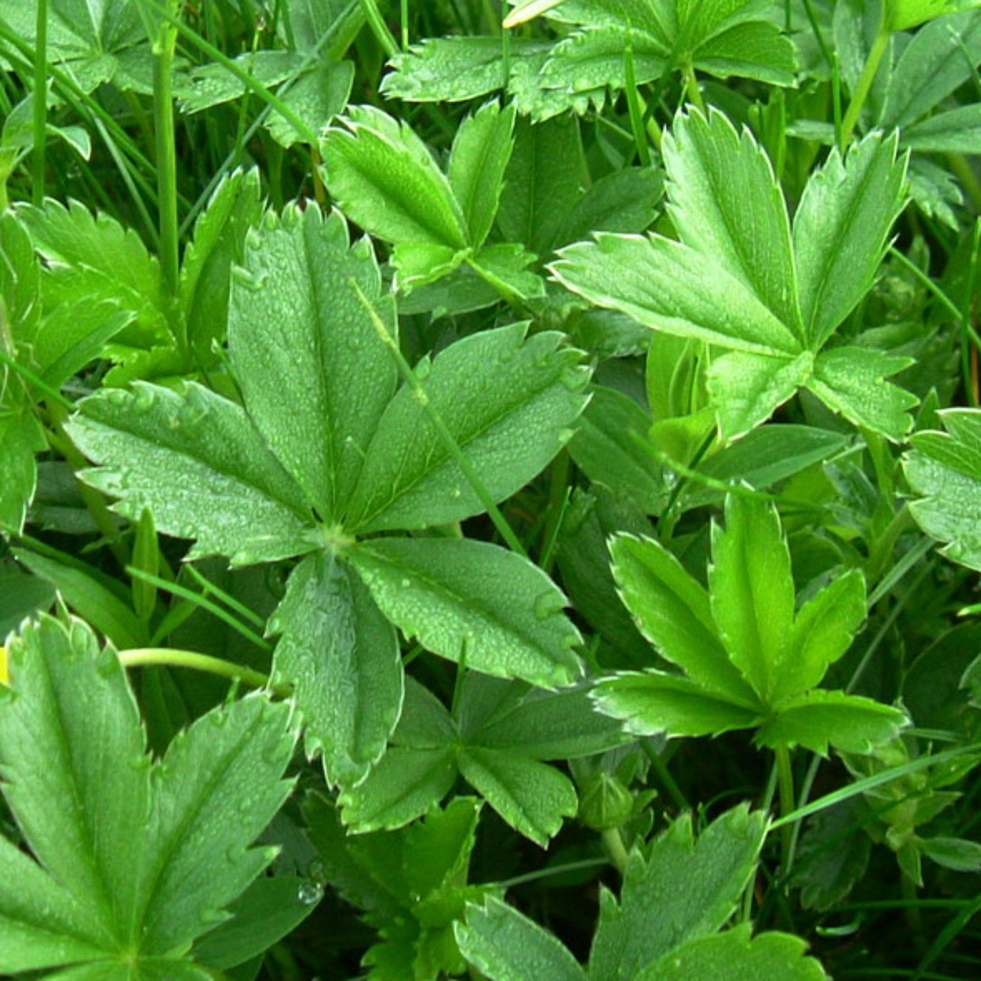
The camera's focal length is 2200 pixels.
Q: How long is the green leaf seen at (x=77, y=768) in reality?
A: 1 inch
Q: what is distance of the green leaf seen at (x=77, y=768) to the camera
A: 7 inches
